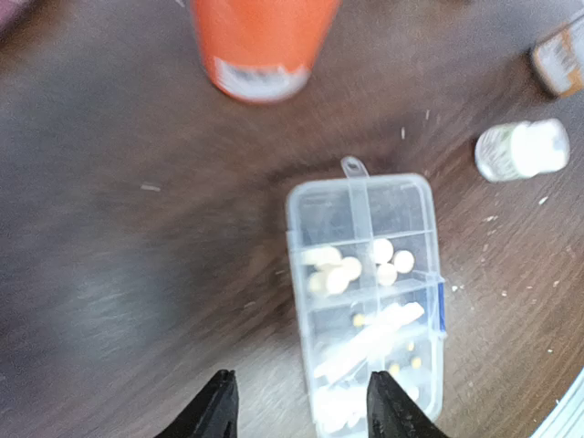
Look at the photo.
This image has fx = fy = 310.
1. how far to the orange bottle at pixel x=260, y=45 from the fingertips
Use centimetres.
Distance is 11.7 cm.
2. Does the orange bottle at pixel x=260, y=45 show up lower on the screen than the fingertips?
No.
